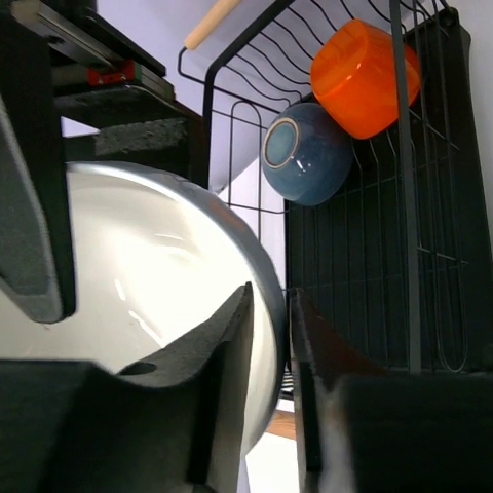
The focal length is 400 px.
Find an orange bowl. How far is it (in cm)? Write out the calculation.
Position in the image: (352, 72)
Edge pixels: (348, 22), (359, 137)
Apparent span = √((359 - 348)² + (137 - 22)²) = 116 px
True span ≈ 12.3 cm
Distance from the camera = focal length · true span / apparent span = 400 · 12.3 / 116 = 42.4 cm
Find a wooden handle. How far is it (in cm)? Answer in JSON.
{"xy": [222, 14], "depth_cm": 47.4}
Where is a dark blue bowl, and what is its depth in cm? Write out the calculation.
Position in the image: (306, 153)
Edge pixels: (273, 122), (338, 188)
Apparent span = √((338 - 273)² + (188 - 122)²) = 93 px
True span ≈ 12.3 cm
Distance from the camera = focal length · true span / apparent span = 400 · 12.3 / 93 = 52.9 cm
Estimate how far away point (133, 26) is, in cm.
52.7
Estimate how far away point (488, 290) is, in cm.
39.3
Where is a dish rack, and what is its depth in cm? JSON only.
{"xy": [390, 261], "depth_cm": 48.0}
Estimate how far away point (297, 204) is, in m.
0.616
